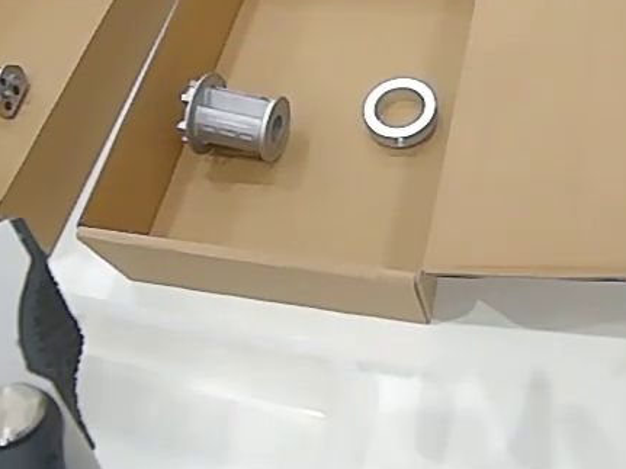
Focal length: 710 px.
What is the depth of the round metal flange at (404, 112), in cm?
45.7
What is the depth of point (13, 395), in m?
0.080
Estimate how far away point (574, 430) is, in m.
0.365
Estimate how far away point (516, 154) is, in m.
0.358
